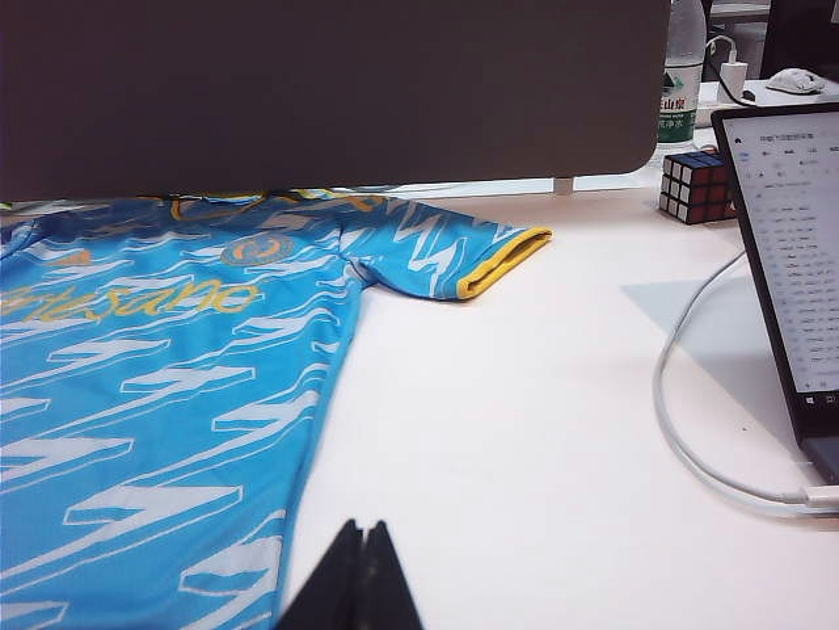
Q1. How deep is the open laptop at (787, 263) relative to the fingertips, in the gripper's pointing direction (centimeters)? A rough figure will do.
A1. It's 26 cm.

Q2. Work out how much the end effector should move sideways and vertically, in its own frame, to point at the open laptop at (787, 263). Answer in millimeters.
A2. Shift 217 mm right and 79 mm down.

